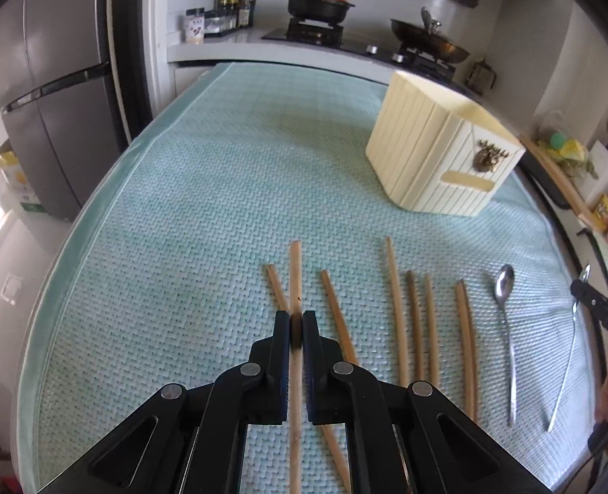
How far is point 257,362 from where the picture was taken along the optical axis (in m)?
0.08

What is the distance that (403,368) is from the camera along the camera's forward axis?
0.575 feet

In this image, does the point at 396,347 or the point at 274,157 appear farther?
the point at 274,157

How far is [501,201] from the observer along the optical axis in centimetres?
36.4

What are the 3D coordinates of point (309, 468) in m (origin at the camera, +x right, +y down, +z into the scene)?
(0.006, 0.150, 0.125)

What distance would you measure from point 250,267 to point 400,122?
0.22m

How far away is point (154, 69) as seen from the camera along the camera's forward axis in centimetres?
44.9

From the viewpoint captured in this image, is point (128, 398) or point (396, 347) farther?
point (396, 347)

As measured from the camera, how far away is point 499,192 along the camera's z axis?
1.260ft

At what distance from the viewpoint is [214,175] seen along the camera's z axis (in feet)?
0.87

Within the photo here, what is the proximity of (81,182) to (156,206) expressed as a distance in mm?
944

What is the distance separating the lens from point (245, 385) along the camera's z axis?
6.8cm

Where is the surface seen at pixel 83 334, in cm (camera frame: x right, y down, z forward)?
(-18.0, 7.1, 14.1)

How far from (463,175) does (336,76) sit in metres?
0.49

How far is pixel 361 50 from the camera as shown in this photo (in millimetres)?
634

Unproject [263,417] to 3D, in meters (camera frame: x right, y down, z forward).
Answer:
(-0.012, 0.051, 0.064)

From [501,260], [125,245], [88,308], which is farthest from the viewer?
[501,260]

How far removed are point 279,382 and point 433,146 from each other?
230mm

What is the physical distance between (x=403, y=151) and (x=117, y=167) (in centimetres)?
34.8

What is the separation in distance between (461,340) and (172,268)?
271 mm

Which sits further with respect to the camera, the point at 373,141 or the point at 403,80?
the point at 373,141

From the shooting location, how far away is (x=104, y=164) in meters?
0.67

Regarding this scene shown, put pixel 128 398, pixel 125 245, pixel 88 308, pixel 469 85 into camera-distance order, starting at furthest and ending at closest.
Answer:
pixel 469 85 > pixel 125 245 > pixel 88 308 > pixel 128 398
